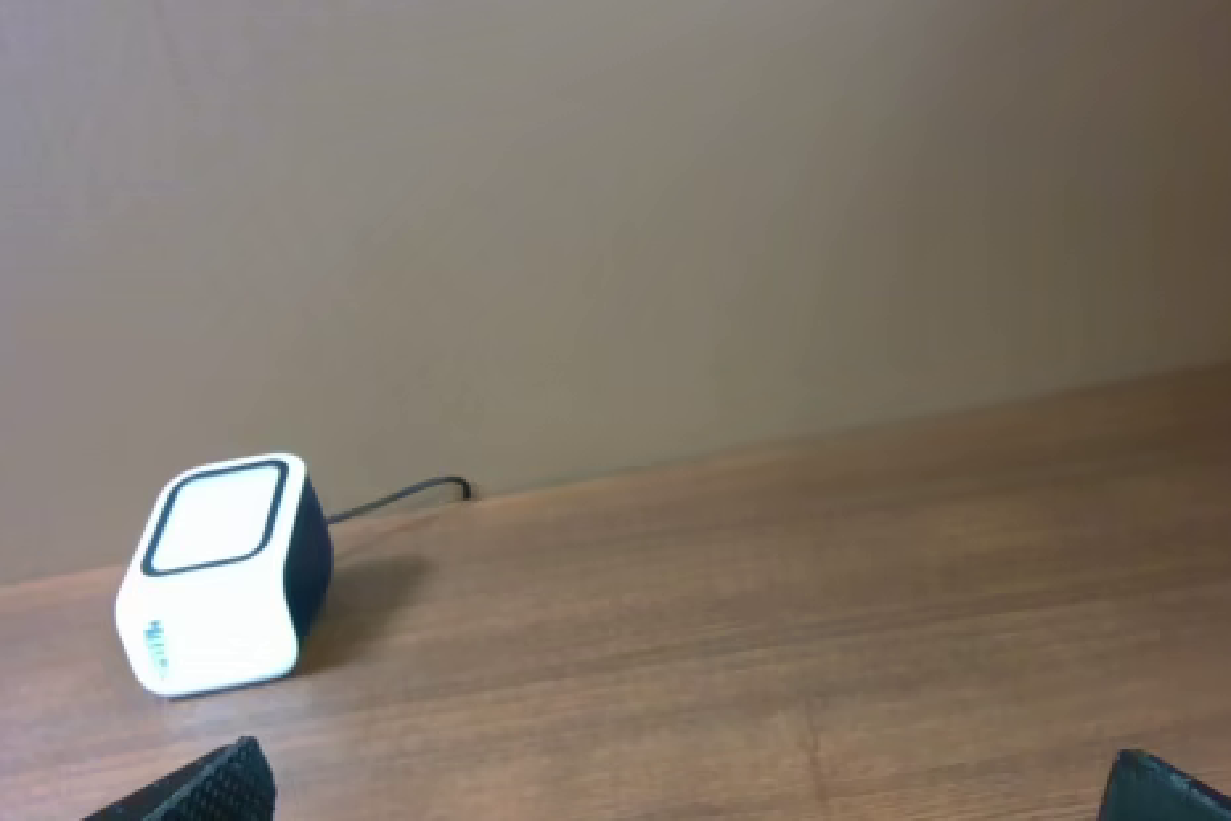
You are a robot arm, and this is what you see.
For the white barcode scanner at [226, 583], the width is 11.7 cm.
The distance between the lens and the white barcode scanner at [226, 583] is 44.3 cm.
